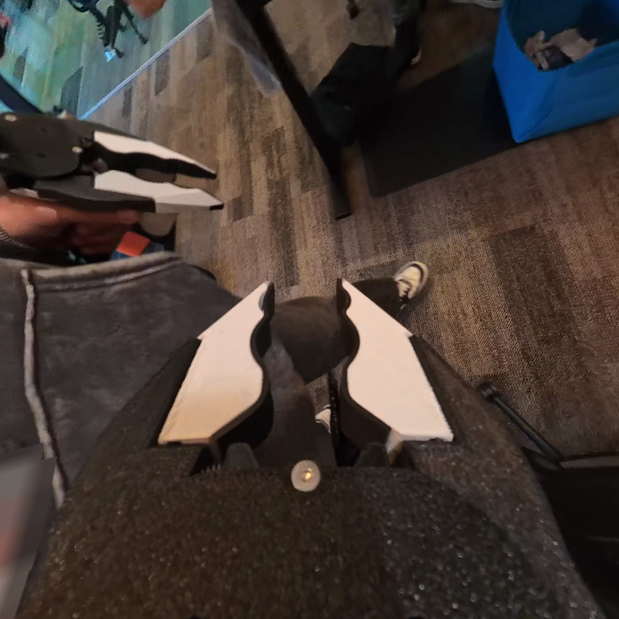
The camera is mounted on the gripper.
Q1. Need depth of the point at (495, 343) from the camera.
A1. The depth is 93.8 centimeters.

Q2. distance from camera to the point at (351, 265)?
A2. Depth: 122.5 centimeters.

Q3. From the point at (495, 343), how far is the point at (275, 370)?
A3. Roughly 98.3 centimeters in a straight line.

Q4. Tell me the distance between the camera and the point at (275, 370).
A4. Depth: 25.4 centimeters.

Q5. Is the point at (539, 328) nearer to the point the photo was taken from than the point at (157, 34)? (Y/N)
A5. Y.

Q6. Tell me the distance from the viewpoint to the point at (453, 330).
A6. 100.0 centimeters or so.

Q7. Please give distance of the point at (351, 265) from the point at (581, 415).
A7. Approximately 94.0 centimeters.

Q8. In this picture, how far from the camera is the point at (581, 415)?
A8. It's about 81.0 centimeters away.

